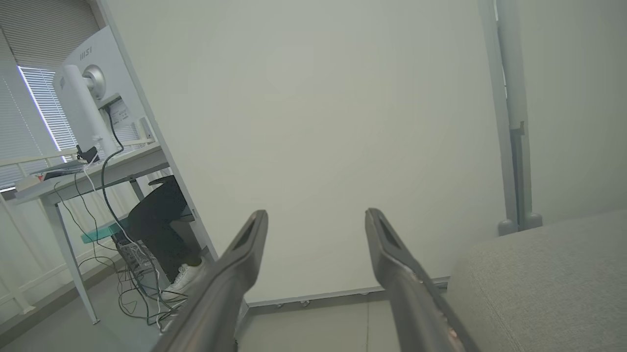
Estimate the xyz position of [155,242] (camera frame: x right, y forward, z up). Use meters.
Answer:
(-0.814, 1.246, -0.352)

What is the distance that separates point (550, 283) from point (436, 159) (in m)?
0.404

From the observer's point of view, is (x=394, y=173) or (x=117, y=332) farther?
(x=117, y=332)

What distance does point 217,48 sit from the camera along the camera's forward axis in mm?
668

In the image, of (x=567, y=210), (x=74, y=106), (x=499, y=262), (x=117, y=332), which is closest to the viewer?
(x=499, y=262)

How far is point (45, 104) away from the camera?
72.74 inches

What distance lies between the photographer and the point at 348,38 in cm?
60.9

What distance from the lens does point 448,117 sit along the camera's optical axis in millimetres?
624

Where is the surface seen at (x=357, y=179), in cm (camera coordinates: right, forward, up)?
(13.6, 70.9, -1.4)

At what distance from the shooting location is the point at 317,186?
0.736 meters

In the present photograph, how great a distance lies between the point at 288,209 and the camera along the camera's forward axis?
775 millimetres

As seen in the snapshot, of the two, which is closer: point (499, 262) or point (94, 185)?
point (499, 262)

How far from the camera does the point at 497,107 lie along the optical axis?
1.966 feet

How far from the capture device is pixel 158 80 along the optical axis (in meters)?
0.725

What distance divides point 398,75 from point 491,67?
0.733ft

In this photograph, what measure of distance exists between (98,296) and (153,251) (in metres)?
0.870

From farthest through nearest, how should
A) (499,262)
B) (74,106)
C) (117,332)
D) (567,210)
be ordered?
(117,332), (74,106), (567,210), (499,262)

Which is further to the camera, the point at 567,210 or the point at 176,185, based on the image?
the point at 176,185

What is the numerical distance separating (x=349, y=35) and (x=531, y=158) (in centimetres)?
57.0

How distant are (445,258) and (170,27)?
1.055 meters

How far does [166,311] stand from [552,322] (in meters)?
1.401

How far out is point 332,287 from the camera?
0.830m

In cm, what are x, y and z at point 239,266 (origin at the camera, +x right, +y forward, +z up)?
(-2.3, 7.8, -2.9)
